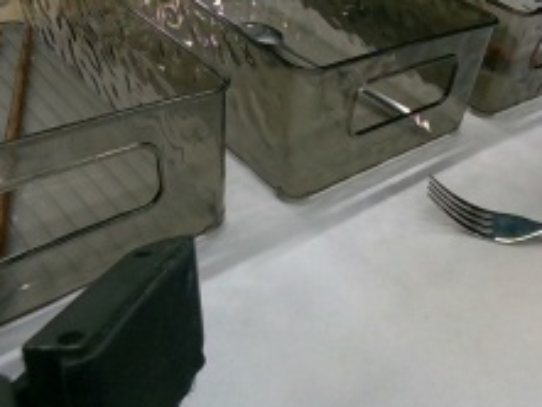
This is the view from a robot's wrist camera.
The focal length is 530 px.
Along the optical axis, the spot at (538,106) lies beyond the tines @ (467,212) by 10.6 centimetres.
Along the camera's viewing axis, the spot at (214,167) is 23.9 centimetres out.
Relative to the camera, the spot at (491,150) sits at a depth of 33.4 centimetres.
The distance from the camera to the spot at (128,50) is 28.3 centimetres.
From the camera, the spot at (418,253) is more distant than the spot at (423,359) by 4.8 centimetres.
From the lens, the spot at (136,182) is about 27.6 centimetres away.
